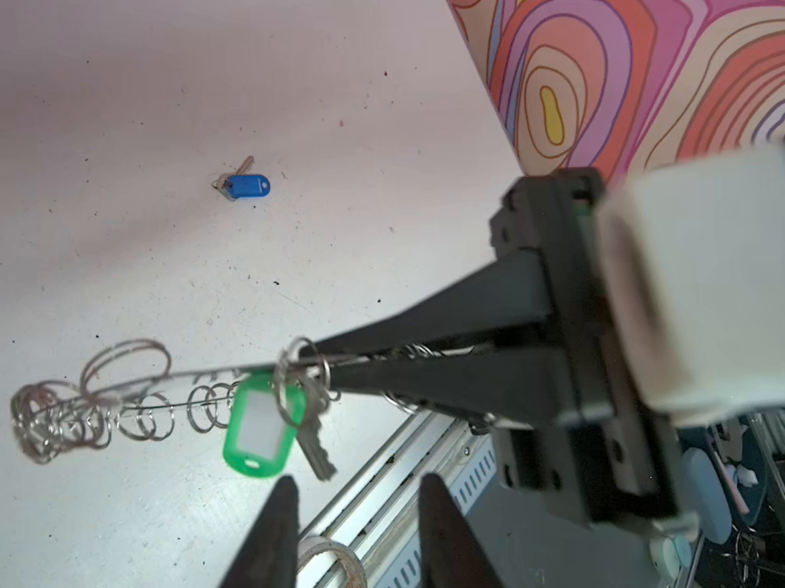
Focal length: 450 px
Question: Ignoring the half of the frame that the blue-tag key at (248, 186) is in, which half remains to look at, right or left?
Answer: right

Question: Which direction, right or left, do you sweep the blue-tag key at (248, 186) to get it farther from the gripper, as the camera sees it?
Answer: left

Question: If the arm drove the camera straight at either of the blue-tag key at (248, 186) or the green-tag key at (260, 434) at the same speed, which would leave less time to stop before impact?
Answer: the green-tag key

